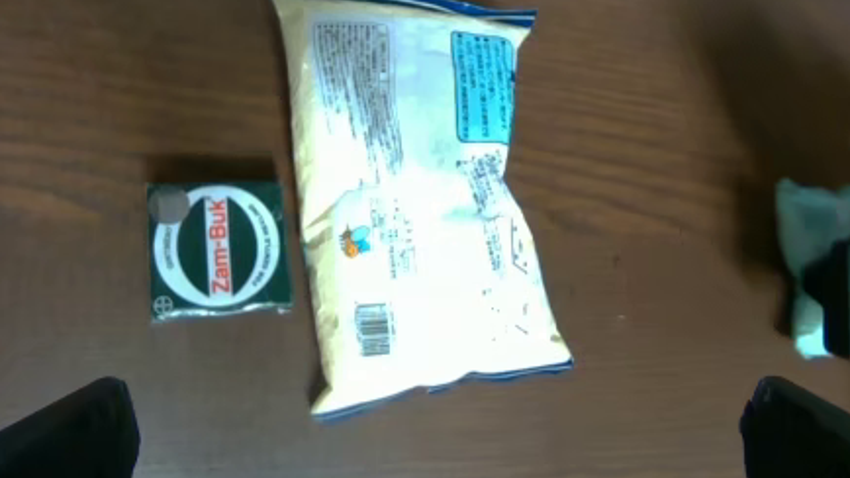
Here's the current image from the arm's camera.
How far to the left or right of where the gripper is pointing is the small green square Zam-Buk tin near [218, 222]?
[A] left 10 centimeters
[B] right 10 centimeters
[A]
Along the tool's pointing axis, how far past the tip is the snack bag near [435, 316]?
[A] 18 centimeters
[B] 12 centimeters
[A]
Forward gap along the tool axis between gripper tips and the small green square Zam-Buk tin?
[A] 133 centimeters
[B] 69 centimeters
[C] 36 centimeters
[D] 19 centimeters
[D]
